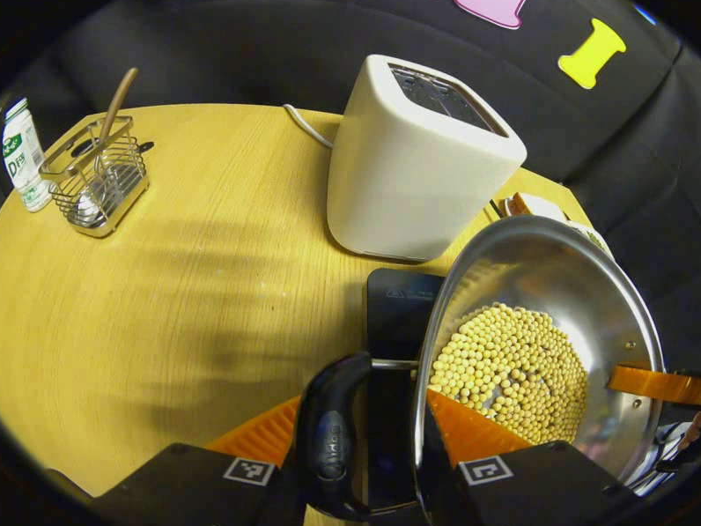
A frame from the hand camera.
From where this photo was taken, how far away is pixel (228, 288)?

0.221 m.

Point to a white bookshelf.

I don't see any white bookshelf in this image.

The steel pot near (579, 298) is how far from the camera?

0.217 m.

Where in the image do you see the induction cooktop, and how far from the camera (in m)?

(396, 307), 0.197 m

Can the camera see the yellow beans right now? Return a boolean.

True

